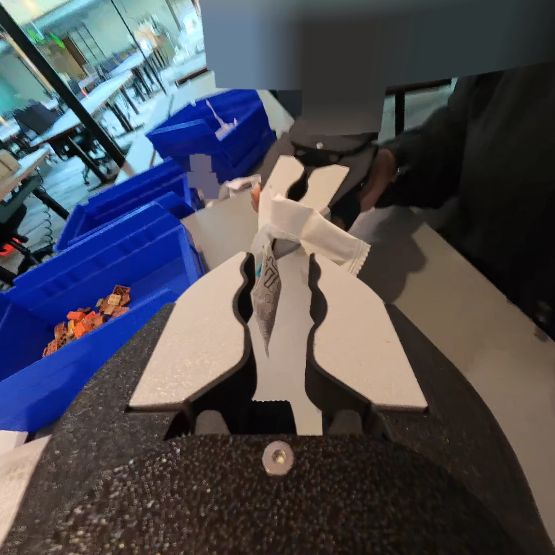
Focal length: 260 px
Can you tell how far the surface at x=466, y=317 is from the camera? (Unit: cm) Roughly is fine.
25 cm.

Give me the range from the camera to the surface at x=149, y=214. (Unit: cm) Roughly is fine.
42 cm.

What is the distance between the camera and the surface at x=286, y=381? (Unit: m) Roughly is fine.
0.27 m.

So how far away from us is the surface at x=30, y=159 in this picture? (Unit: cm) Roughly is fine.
238 cm.

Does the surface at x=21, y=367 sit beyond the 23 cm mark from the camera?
Yes.

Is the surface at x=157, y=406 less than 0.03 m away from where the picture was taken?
No.

